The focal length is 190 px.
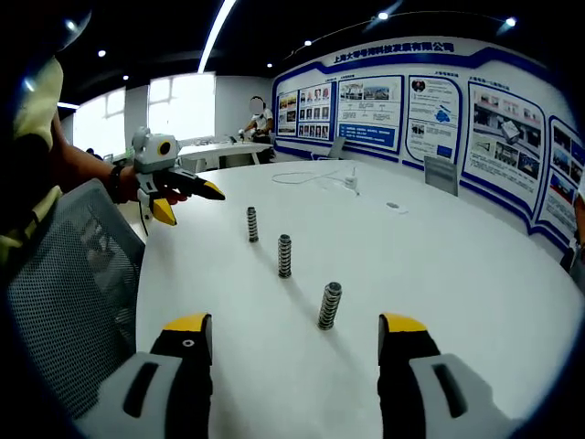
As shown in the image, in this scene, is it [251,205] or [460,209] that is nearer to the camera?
[251,205]

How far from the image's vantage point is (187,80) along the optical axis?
2.88 metres

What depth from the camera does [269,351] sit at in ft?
0.49

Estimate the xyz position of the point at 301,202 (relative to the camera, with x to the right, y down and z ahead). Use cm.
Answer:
(1.3, -5.9, 48.2)

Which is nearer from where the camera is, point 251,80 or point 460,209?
point 460,209

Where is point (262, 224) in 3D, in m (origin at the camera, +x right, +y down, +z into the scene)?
(-0.064, -0.003, 0.370)

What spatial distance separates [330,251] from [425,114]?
7.220 ft

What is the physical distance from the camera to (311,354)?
15.0cm

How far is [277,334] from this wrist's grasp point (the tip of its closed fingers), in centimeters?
6.6

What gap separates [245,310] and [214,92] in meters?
4.82

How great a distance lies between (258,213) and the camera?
41.5cm

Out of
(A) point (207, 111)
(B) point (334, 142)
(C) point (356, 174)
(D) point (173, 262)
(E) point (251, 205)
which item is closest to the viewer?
(D) point (173, 262)

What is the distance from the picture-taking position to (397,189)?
66.7cm

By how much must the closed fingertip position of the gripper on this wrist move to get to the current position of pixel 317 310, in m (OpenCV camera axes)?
(0.020, 0.031, 0.072)

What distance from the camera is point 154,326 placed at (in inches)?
5.91

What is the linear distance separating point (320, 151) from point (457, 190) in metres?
2.47

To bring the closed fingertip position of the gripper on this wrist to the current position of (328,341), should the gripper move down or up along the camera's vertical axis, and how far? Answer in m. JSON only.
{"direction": "down", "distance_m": 0.051}

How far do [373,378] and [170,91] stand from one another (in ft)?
16.41

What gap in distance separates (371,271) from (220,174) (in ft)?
2.37

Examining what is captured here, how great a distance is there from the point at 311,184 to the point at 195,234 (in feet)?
1.39

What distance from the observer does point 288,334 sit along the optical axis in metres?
0.17

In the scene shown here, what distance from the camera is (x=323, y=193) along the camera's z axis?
558 mm

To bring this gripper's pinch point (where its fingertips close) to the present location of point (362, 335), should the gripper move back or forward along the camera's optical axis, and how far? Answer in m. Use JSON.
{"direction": "forward", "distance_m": 0.041}

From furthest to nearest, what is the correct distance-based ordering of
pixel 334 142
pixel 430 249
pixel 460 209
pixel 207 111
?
pixel 207 111, pixel 334 142, pixel 460 209, pixel 430 249

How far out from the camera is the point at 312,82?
2843 mm

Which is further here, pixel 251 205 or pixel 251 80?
pixel 251 80

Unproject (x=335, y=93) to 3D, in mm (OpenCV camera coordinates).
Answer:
(620, -2100, 2498)
